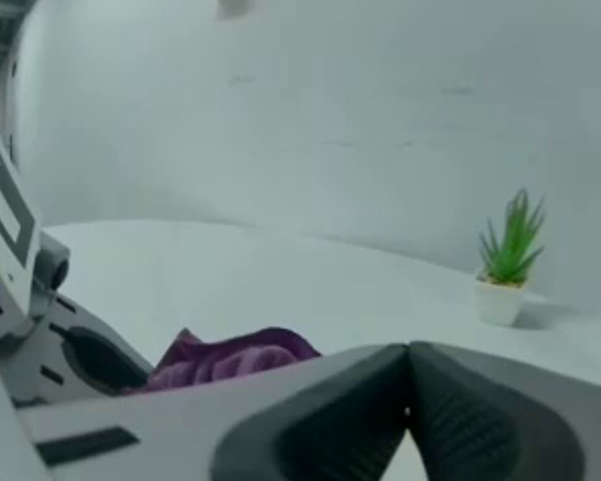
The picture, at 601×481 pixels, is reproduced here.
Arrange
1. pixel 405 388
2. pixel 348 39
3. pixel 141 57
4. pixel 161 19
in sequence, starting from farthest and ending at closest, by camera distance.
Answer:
pixel 141 57, pixel 161 19, pixel 348 39, pixel 405 388

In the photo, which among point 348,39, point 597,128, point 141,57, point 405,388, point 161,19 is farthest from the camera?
point 141,57

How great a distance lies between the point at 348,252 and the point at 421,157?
20.0 centimetres

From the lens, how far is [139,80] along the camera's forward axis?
884 millimetres

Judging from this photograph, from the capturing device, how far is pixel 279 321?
1.113ft

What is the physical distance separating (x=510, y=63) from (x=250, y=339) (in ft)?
1.513

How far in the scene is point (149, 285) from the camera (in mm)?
450

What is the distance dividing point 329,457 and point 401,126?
1.529 feet

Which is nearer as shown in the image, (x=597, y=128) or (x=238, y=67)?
(x=597, y=128)

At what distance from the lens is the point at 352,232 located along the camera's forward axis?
1.813 ft

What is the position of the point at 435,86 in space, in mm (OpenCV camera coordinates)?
(194, -236, 394)

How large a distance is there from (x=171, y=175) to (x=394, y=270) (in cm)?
68.3

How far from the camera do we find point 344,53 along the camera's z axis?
1.551 ft

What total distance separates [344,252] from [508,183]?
29.0 centimetres

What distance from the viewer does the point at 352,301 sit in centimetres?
36.3

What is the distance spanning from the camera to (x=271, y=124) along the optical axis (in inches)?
23.86

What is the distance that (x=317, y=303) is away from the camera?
36.8 cm

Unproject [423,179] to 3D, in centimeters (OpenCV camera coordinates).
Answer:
(18.9, -9.5, 44.7)

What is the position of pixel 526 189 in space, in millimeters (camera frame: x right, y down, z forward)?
(318, -67, 350)

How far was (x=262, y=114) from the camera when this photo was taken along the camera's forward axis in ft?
2.011

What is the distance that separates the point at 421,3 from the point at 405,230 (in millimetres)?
381

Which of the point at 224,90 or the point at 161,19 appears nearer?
the point at 224,90

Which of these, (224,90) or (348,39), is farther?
(224,90)
